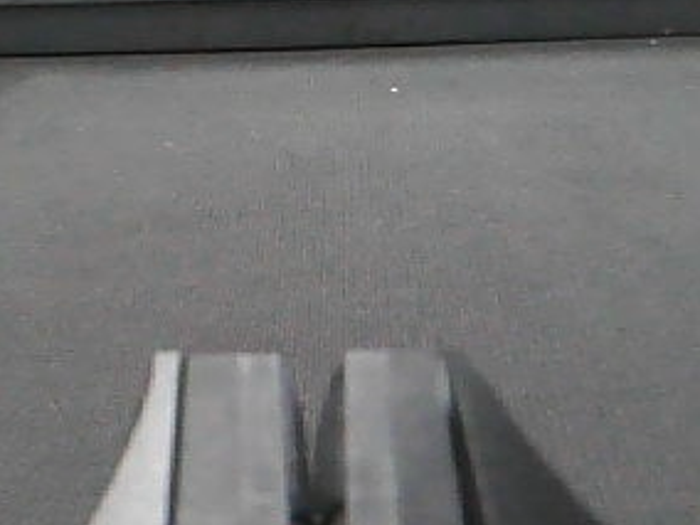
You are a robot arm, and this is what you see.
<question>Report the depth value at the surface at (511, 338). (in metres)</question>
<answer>approximately 0.499 metres</answer>
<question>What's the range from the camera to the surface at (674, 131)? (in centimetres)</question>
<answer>approximately 70.9 centimetres</answer>
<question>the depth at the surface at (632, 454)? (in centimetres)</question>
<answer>approximately 42.7 centimetres</answer>
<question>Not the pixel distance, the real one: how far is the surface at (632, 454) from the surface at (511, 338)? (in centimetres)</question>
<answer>approximately 8.5 centimetres</answer>
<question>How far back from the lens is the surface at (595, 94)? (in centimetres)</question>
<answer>approximately 77.3 centimetres</answer>
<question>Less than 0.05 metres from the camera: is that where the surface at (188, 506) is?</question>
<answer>no</answer>
